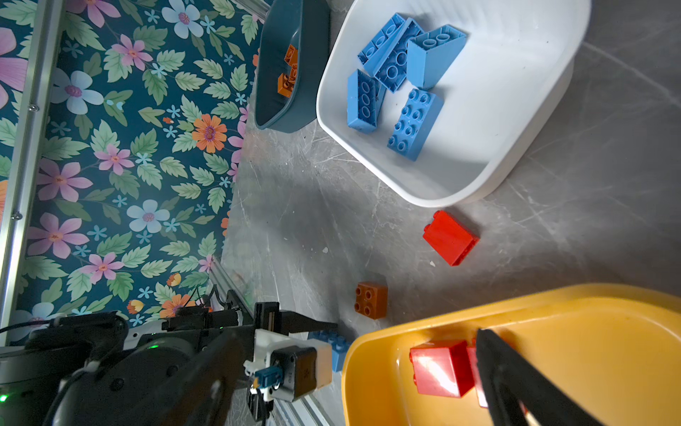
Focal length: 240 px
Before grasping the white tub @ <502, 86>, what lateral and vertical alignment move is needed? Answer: 13.2 cm right; 8.1 cm up
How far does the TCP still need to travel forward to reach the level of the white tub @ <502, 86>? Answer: Roughly 17.0 cm
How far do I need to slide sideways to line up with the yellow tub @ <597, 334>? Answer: 15.6 cm right
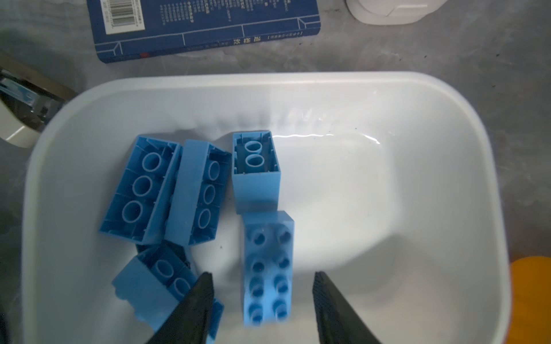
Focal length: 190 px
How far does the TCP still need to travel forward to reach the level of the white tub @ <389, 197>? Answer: Roughly 8.0 cm
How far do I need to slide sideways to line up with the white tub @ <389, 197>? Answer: 11.1 cm right
